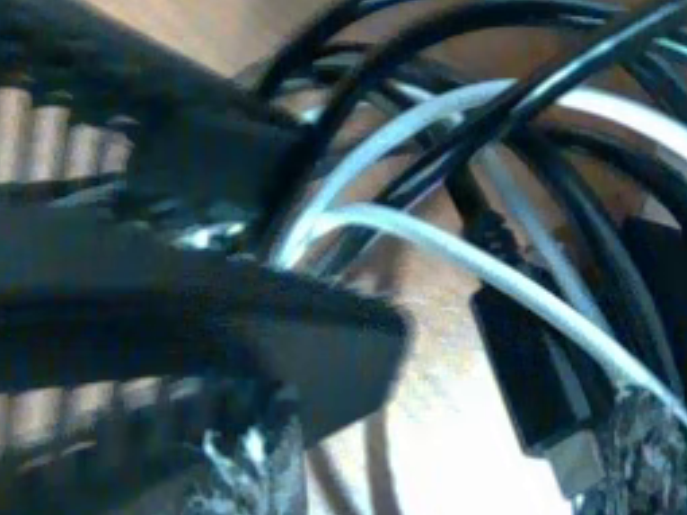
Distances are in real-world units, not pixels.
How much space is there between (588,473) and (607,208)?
35mm

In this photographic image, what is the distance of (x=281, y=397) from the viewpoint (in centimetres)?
9.3

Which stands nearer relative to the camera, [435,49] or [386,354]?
[386,354]

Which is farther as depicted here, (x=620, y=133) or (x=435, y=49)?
(x=435, y=49)

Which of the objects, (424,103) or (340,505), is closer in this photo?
(424,103)

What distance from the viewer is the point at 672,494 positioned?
0.071 meters

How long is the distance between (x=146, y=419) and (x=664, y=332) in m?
0.063

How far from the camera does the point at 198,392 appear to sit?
8.6 centimetres

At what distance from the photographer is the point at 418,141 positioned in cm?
12.5

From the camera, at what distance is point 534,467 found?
13.4 centimetres

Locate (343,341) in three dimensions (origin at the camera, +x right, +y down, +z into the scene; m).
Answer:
(0.000, 0.009, 0.096)

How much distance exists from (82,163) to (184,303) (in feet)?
0.154

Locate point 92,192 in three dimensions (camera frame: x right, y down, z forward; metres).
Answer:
(-0.034, -0.009, 0.124)

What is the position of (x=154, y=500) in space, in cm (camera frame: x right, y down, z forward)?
(-1.9, 2.4, 9.4)

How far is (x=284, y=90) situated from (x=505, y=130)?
4.5 cm

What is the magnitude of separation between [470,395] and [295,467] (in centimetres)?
5.6

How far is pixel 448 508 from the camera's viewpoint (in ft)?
0.471

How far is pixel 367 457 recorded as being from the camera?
0.154m

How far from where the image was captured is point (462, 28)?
0.405 ft

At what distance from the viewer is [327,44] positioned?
0.145 m

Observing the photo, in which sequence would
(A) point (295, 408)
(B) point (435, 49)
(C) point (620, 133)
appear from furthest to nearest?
(B) point (435, 49) → (C) point (620, 133) → (A) point (295, 408)

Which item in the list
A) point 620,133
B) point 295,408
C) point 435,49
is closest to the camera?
point 295,408

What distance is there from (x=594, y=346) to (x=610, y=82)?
0.115ft
